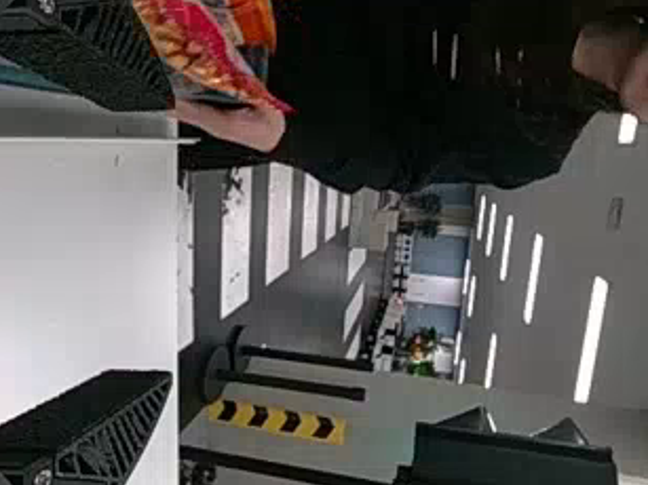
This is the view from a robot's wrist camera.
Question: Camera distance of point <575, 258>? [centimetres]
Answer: Roughly 463.5 centimetres.

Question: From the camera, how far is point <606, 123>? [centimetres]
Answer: About 414.2 centimetres from the camera.

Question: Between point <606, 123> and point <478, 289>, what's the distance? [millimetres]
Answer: Roughly 7679 millimetres in a straight line.

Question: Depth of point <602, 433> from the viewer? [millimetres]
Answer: The depth is 2547 millimetres.

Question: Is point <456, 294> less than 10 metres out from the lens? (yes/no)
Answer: No.

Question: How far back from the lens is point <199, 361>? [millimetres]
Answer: Roughly 2527 millimetres.

